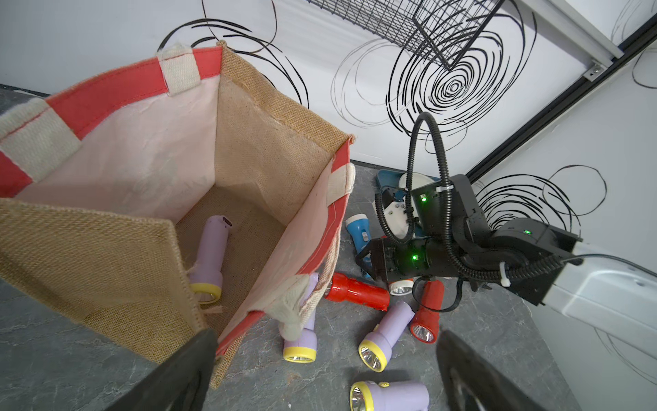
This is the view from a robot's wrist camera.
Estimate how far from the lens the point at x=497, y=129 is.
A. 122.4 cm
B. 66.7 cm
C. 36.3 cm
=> B. 66.7 cm
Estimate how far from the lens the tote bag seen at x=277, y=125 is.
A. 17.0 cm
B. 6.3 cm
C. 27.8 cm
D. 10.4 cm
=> C. 27.8 cm
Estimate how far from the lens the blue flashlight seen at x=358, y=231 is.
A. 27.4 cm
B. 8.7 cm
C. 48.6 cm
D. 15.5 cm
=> C. 48.6 cm
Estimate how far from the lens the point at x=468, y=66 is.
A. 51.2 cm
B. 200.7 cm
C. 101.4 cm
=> A. 51.2 cm
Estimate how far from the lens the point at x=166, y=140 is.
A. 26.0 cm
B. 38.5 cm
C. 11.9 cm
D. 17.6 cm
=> A. 26.0 cm
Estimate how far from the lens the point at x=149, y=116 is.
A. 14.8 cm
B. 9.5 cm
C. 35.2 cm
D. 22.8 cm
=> D. 22.8 cm
